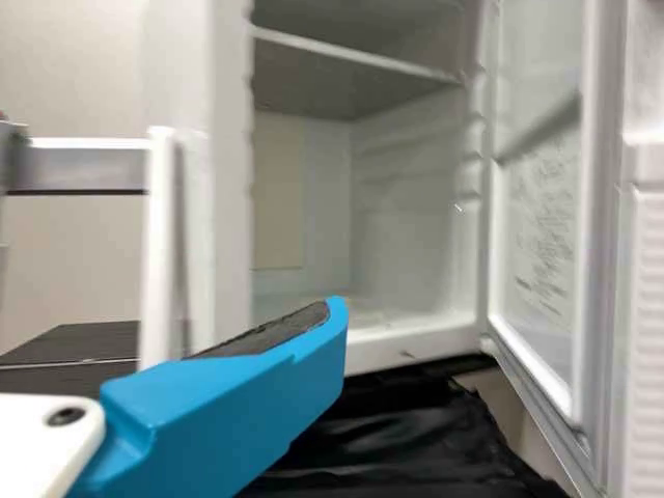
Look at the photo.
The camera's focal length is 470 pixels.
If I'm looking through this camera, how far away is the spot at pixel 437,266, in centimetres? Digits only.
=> 57.2
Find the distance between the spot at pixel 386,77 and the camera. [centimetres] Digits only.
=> 52.4
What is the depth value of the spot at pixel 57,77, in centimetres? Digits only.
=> 96.0
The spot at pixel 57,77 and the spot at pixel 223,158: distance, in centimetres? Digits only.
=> 81.5
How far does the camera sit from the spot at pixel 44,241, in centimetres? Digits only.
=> 99.5
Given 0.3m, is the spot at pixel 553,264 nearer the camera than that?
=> No.
